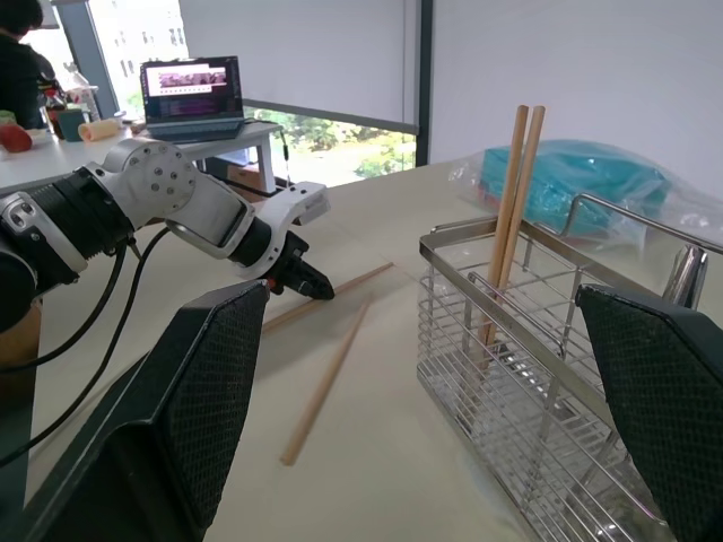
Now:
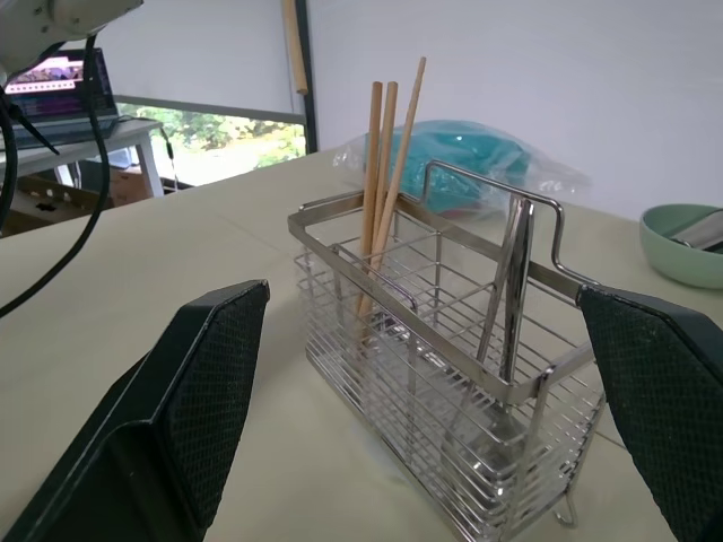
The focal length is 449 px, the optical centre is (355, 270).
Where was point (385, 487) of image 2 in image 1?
[496, 528]
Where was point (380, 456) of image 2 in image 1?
[490, 494]
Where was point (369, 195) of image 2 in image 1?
[503, 223]
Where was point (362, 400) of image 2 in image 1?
[475, 432]
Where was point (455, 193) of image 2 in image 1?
[582, 221]
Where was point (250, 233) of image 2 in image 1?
[363, 242]
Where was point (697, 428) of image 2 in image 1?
on the gripper
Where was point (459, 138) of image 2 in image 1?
[590, 161]
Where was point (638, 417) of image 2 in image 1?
on the gripper
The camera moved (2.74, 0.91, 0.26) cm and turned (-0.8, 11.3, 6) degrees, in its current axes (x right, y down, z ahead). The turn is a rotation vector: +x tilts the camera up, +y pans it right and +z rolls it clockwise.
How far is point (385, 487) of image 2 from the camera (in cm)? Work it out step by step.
Same point in image 1: (496, 528)
Lens distortion: small
Without the rotation = (496, 528) rotated by (0.8, -11.3, -6) degrees = (427, 497)
Disparity in x = 427 - 385 = 42 px
Pixels from centre = 427 - 355 = 72 px
Depth = (focal length · move right - pixels from centre · move ahead) / disparity = (449 · 2.74 - 72 · 0.26) / 42 = (1230.26 - 18.72) / 42 = 1211.54 / 42 = 28.8 cm
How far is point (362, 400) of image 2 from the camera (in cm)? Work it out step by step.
Same point in image 1: (475, 432)
Lens distortion: small
Without the rotation = (475, 432) rotated by (0.8, -11.3, -6) degrees = (399, 411)
Disparity in x = 399 - 362 = 37 px
Pixels from centre = 399 - 355 = 44 px
Depth = (focal length · move right - pixels from centre · move ahead) / disparity = (449 · 2.74 - 44 · 0.26) / 37 = (1230.26 - 11.44) / 37 = 1218.82 / 37 = 32.9 cm
